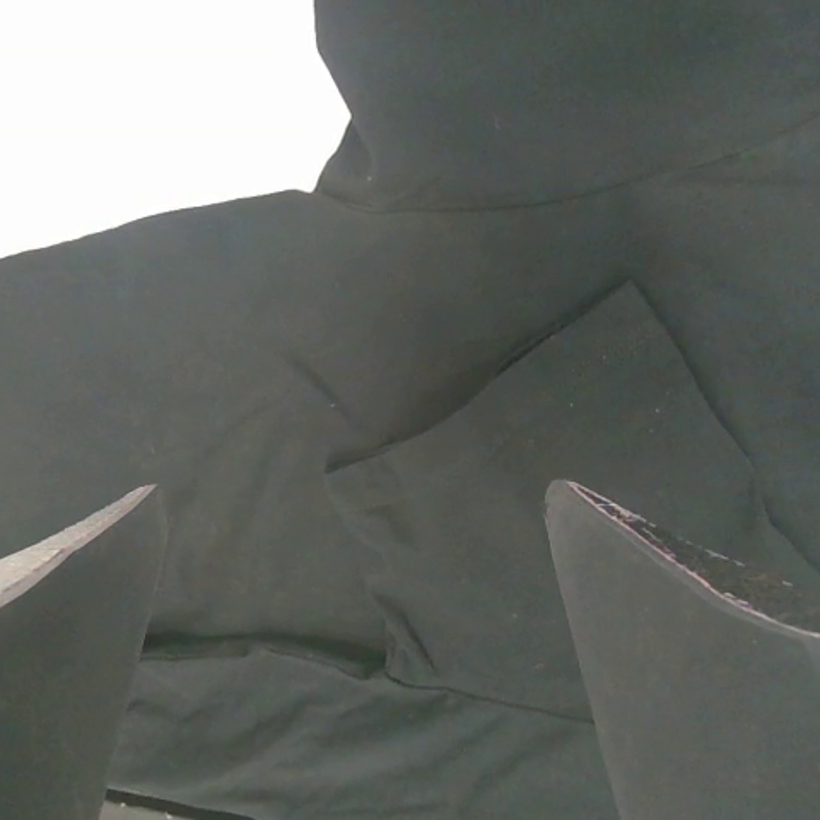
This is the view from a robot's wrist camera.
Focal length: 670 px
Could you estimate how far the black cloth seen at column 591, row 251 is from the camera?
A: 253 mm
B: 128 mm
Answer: A
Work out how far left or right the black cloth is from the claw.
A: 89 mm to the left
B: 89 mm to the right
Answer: B
